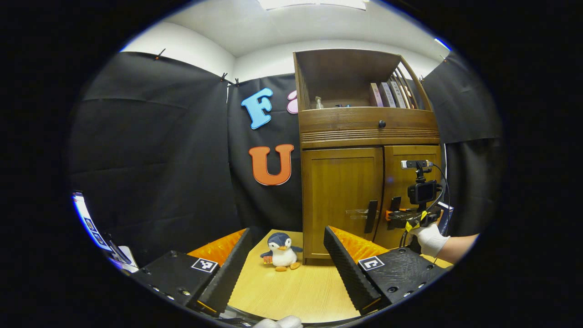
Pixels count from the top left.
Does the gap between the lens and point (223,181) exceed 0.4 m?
Yes.
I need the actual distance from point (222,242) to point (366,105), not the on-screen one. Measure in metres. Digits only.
0.946
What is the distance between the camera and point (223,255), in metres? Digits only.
0.086
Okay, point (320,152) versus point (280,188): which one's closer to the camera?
point (320,152)
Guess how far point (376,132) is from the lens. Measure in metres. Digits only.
0.401
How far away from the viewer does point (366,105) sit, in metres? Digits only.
0.724
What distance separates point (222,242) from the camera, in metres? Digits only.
0.106
